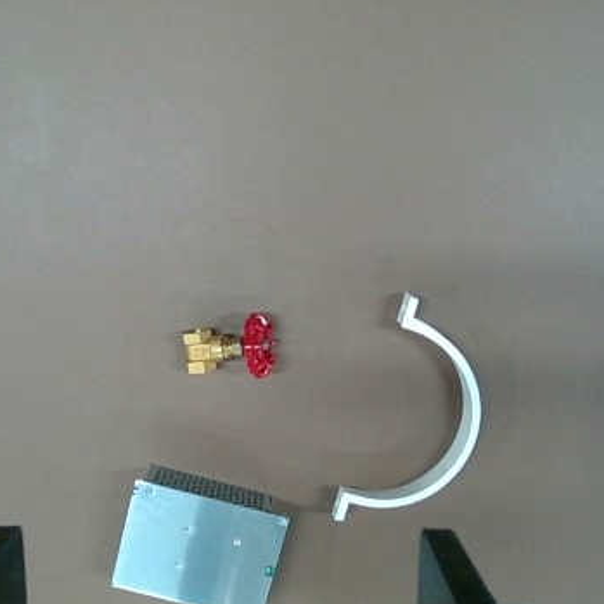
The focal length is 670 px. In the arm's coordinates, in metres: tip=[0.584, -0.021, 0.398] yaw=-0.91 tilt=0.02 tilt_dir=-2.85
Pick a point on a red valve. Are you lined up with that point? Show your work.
Red valve: pixel (237, 348)
Where the gripper would land: (254, 343)
Gap right in the image ≈ -0.014 m
Gap up in the image ≈ -0.007 m
Image right, in the arm's axes = (cos(yaw), sin(yaw)) = (cos(-0.91), sin(-0.91)) = (0.614, -0.790)
Image up, in the arm's axes = (-sin(yaw), cos(yaw)) = (0.790, 0.614)
Move = gap right * image right + gap up * image up = -0.014 * (0.614, -0.790) + (-0.007) * (0.790, 0.614) = (-0.014, 0.007) m
Goal = tip + move = (0.584, -0.021) + (-0.014, 0.007) = (0.570, -0.014) m
Length of the move = sqrt((-0.014)^2 + 0.007^2) = 0.016 m
Lined up (within 0.02 m)? 0.016 < 0.02, so yes
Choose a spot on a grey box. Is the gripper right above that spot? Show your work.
Grey box: pixel (203, 544)
Where the gripper would land: (254, 343)
Gap right in the image ≈ -0.046 m
Gap up in the image ≈ -0.168 m
Image right, in the arm's axes = (cos(yaw), sin(yaw)) = (cos(-0.91), sin(-0.91)) = (0.614, -0.790)
Image up, in the arm's axes = (-sin(yaw), cos(yaw)) = (0.790, 0.614)
Move = gap right * image right + gap up * image up = -0.046 * (0.614, -0.790) + (-0.168) * (0.790, 0.614) = (-0.161, -0.067) m
Goal = tip + move = (0.584, -0.021) + (-0.161, -0.067) = (0.423, -0.088) m
Length of the move = sqrt((-0.161)^2 + (-0.067)^2) = 0.174 m
Lined up (within 0.02 m)? 0.174 >= 0.02, so no
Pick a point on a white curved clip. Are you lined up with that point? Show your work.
White curved clip: pixel (471, 412)
Where the gripper would land: (254, 343)
Gap right in the image ≈ 0.176 m
Gap up in the image ≈ -0.065 m
Image right, in the arm's axes = (cos(yaw), sin(yaw)) = (cos(-0.91), sin(-0.91)) = (0.614, -0.790)
Image up, in the arm's axes = (-sin(yaw), cos(yaw)) = (0.790, 0.614)
Move = gap right * image right + gap up * image up = 0.176 * (0.614, -0.790) + (-0.065) * (0.790, 0.614) = (0.057, -0.179) m
Goal = tip + move = (0.584, -0.021) + (0.057, -0.179) = (0.641, -0.200) m
Length of the move = sqrt(0.057^2 + (-0.179)^2) = 0.188 m
Lined up (within 0.02 m)? 0.188 >= 0.02, so no
